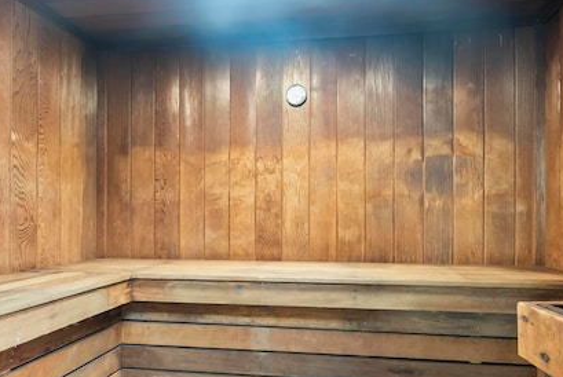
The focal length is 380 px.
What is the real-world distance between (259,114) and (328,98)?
0.40 metres

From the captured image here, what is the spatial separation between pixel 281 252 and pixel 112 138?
4.05ft

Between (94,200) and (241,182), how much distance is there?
0.90m

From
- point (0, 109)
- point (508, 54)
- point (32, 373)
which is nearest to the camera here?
point (32, 373)

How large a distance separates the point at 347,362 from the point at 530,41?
6.10 ft

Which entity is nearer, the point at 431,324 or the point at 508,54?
the point at 431,324

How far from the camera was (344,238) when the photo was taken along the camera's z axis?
2.10m

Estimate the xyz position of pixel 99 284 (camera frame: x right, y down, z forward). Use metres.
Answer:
(-0.73, 0.39, 1.55)

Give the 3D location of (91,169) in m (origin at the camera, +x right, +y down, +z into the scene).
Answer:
(-1.11, -0.10, 2.32)

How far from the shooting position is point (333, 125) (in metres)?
2.16

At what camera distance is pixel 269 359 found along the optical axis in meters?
1.74

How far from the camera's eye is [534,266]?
189 centimetres

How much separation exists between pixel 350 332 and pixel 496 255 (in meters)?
0.91

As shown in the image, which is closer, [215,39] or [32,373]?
[32,373]

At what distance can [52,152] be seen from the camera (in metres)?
2.02

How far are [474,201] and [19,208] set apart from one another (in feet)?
7.30

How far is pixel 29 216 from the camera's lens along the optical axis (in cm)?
185

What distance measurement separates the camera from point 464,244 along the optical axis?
1.99m

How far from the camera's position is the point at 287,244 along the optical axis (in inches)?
84.8

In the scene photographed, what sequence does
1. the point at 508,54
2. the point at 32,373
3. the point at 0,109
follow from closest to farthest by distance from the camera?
1. the point at 32,373
2. the point at 0,109
3. the point at 508,54

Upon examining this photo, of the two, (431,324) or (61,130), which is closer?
(431,324)

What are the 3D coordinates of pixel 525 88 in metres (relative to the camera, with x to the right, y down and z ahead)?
(1.26, -0.51, 2.00)

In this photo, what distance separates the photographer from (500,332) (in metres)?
1.56
